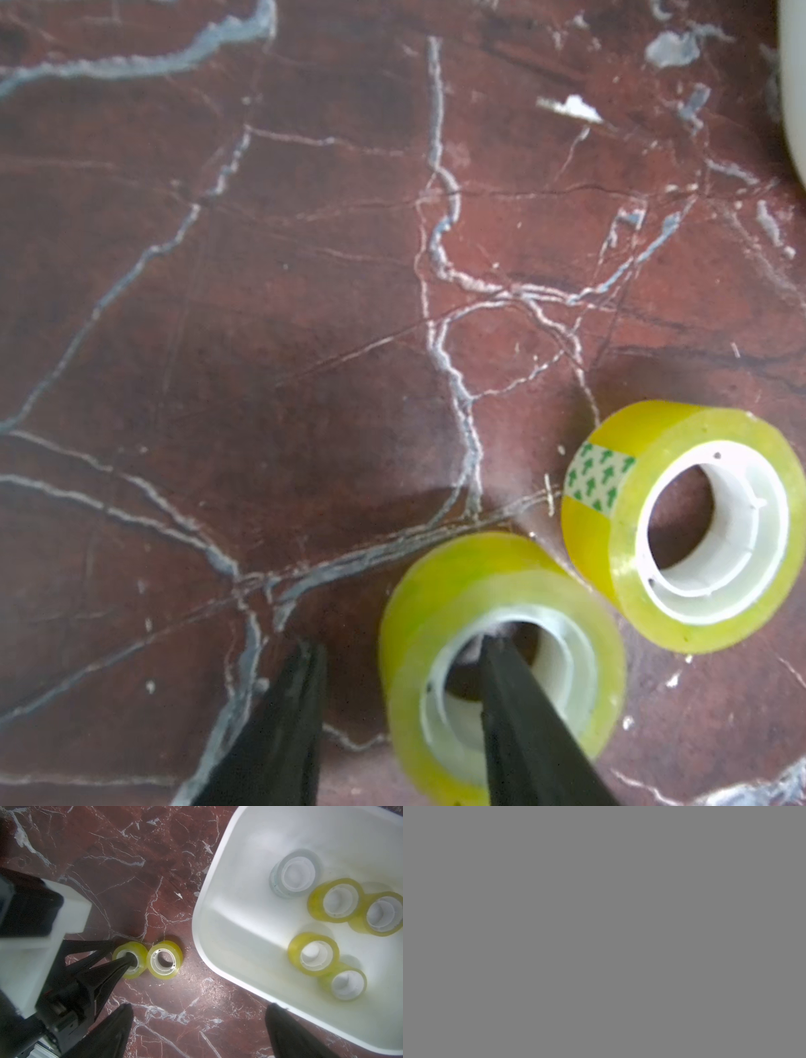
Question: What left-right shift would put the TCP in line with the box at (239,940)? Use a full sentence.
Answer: Centering the tool tip on the box at (239,940) calls for a sideways translation of 54 millimetres right.

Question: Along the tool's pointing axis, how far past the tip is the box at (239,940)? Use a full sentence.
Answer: Moving straight along its axis, the tool tip reaches the level of the box at (239,940) after 101 millimetres.

